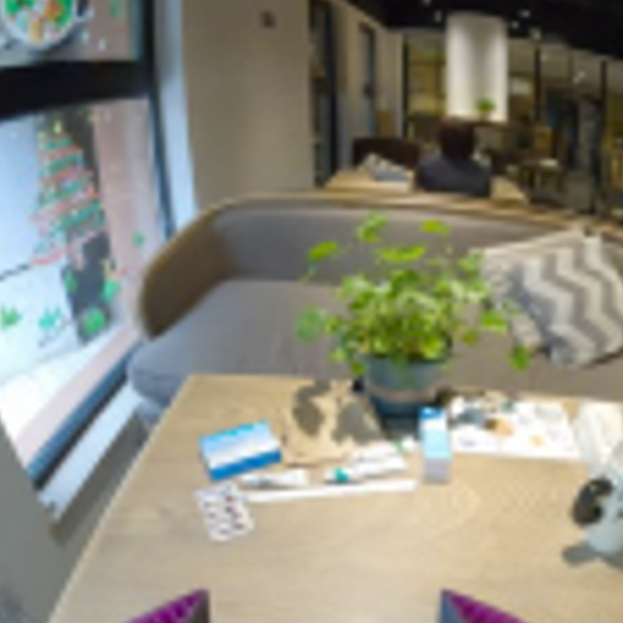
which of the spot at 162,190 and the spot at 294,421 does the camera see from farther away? The spot at 162,190.
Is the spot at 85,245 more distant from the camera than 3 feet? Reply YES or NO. YES.
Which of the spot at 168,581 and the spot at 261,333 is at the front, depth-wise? The spot at 168,581.
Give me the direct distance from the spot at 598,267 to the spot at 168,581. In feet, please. 4.9 feet.
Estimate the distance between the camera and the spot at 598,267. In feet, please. 4.5 feet.
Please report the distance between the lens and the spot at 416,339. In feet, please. 2.1 feet.
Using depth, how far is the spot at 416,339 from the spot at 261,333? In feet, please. 2.7 feet.
